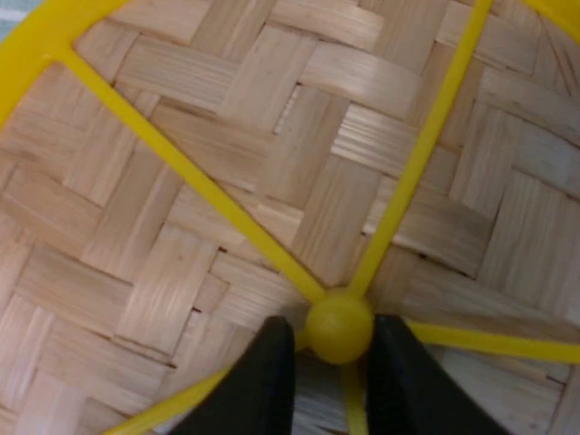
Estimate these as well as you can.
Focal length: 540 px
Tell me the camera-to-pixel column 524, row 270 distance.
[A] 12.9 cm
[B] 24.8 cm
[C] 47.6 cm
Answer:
[A]
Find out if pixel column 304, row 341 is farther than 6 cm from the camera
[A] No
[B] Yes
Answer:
[B]
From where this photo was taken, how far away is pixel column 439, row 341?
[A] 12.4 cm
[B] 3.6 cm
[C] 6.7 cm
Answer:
[A]
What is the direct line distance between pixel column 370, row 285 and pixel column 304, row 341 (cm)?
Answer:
2.0 cm
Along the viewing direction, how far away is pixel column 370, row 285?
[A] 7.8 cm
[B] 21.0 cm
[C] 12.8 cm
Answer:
[C]
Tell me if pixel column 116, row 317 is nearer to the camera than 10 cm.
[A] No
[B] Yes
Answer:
[A]
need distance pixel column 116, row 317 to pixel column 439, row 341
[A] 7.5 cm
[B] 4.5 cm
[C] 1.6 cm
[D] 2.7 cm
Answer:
[A]
